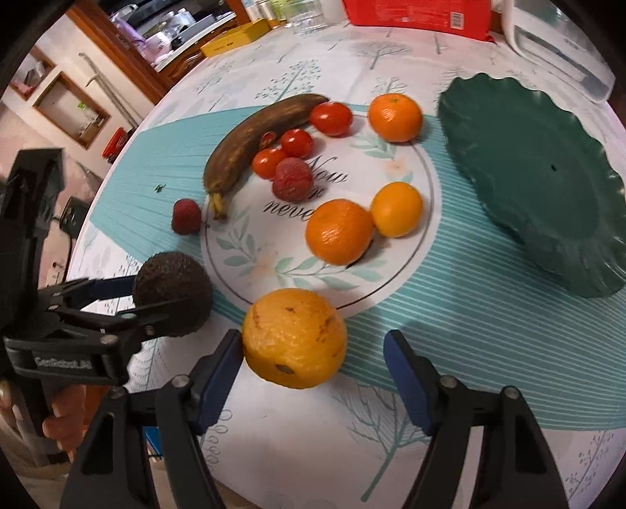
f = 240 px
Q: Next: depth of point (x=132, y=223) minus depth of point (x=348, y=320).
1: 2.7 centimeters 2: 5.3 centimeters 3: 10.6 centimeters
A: 3: 10.6 centimeters
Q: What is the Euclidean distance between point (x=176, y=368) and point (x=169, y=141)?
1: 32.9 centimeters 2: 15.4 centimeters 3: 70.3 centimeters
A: 1: 32.9 centimeters
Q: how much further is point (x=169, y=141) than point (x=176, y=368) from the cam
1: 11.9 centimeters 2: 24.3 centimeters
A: 1: 11.9 centimeters
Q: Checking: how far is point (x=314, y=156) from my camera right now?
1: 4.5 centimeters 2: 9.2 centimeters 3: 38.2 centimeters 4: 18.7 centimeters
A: 4: 18.7 centimeters
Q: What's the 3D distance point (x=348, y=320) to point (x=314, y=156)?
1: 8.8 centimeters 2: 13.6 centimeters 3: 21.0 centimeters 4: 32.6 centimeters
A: 2: 13.6 centimeters
